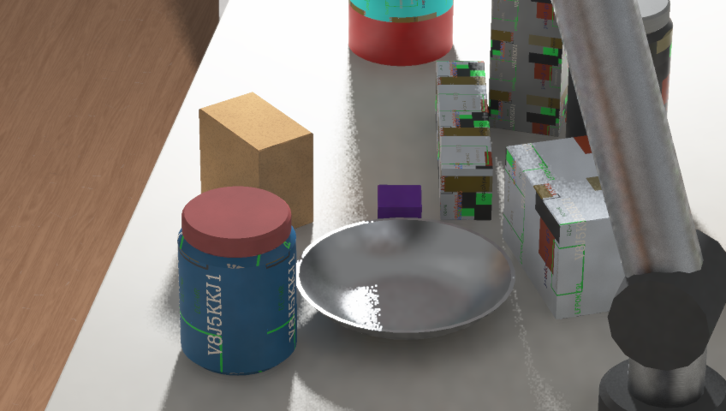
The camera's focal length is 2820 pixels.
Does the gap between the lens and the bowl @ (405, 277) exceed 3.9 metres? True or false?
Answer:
false
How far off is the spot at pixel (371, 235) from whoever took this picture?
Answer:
2.05 metres
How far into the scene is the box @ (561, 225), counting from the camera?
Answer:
1.95 metres
